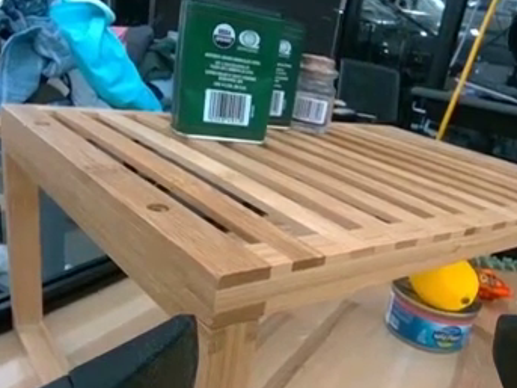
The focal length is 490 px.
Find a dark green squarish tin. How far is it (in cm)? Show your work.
Pixel: (228, 41)
Opposite edges: (177, 61), (273, 77)
Size in the image = sqrt((273 - 177)^2 + (77 - 61)^2) = 97 px
True size: about 6.0 cm
Distance from the camera = focal length * true size / size in the image = 490 * 6.0 / 97 = 30.3 cm
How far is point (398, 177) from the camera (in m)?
0.299
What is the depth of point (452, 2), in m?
1.194
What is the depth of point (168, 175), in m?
0.212
